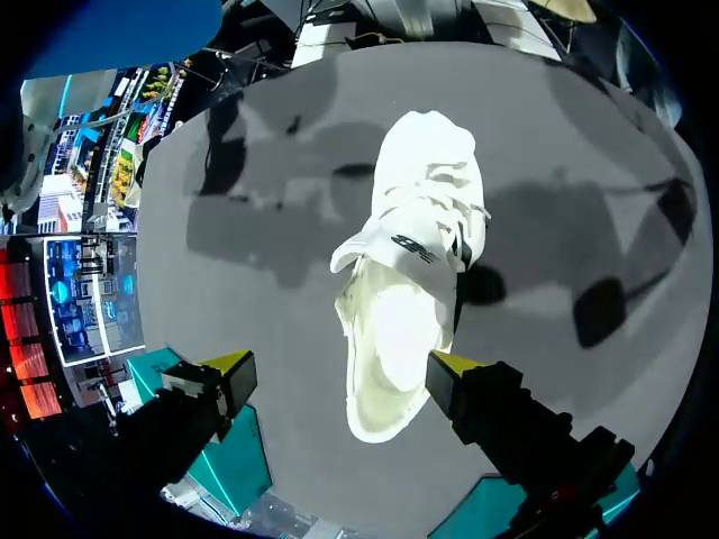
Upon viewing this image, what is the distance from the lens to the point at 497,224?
206 mm

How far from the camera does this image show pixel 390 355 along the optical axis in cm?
16.5

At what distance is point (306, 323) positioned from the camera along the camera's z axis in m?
0.300

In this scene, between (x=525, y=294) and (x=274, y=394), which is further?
(x=274, y=394)

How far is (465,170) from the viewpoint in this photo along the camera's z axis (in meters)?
0.171

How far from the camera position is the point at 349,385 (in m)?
0.173

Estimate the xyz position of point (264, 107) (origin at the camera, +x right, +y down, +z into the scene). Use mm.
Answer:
(-145, -270, 311)

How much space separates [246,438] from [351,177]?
1.543 ft

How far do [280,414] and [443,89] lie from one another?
1.752ft

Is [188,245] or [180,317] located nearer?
[188,245]

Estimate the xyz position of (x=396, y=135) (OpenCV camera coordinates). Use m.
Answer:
(0.039, -0.118, 0.184)

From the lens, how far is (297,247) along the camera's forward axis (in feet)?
0.975

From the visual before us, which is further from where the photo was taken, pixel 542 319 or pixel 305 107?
pixel 305 107

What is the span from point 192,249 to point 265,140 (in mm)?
259

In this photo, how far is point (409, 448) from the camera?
0.254 metres

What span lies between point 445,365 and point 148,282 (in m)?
0.777

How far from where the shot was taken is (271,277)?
0.317 metres
